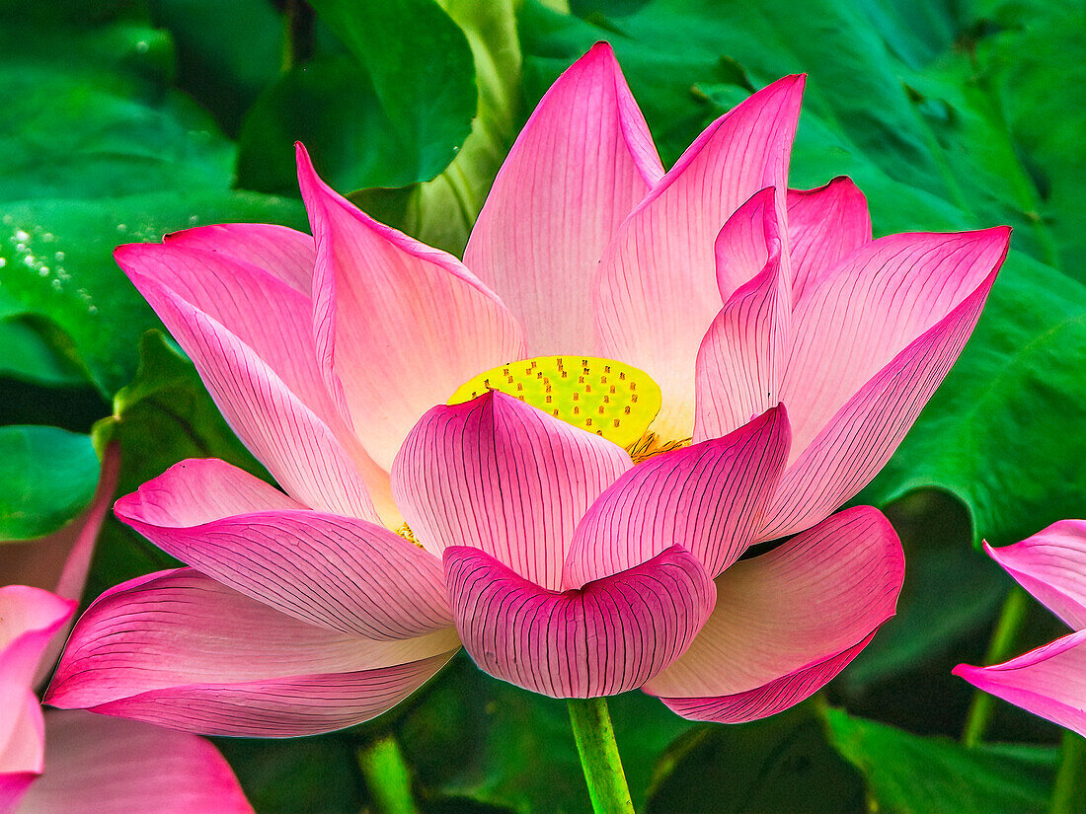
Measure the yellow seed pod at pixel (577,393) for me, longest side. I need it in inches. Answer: 2.0
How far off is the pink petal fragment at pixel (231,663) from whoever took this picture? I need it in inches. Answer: 12.7
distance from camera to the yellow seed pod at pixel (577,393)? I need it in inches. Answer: 14.4
